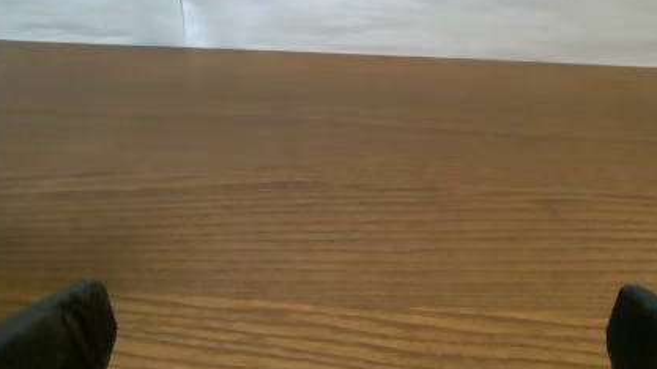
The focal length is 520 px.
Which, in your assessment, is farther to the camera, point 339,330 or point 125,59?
point 125,59

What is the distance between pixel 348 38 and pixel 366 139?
19.7 centimetres

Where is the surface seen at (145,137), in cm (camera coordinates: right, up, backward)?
(-16.3, 4.2, -46.9)

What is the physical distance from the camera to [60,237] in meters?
0.367

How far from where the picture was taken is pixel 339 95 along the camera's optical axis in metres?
0.535

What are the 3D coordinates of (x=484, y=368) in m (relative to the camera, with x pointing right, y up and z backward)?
(0.085, -0.099, -0.280)

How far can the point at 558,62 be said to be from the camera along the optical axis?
601 millimetres

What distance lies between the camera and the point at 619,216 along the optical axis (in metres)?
0.378

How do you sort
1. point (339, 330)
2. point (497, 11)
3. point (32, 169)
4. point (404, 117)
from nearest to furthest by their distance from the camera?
point (339, 330), point (32, 169), point (404, 117), point (497, 11)

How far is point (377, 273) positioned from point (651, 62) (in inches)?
18.99

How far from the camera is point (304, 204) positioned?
0.395 metres

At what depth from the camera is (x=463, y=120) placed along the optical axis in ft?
1.617

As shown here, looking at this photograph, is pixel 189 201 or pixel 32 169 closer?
pixel 189 201

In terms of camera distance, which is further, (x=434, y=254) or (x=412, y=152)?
(x=412, y=152)

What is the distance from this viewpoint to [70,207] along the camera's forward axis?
0.394 metres

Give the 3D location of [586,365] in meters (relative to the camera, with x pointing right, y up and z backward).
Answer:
(0.142, -0.099, -0.280)

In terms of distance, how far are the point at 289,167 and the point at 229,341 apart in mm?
170

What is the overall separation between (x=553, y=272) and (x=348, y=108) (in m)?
0.257

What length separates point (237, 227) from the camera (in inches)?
14.74

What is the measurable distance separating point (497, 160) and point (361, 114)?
138 mm

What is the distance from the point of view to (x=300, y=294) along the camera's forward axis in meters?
0.324

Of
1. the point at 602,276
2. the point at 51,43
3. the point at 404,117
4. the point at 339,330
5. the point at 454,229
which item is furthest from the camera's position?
the point at 51,43

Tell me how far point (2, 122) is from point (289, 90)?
10.62 inches
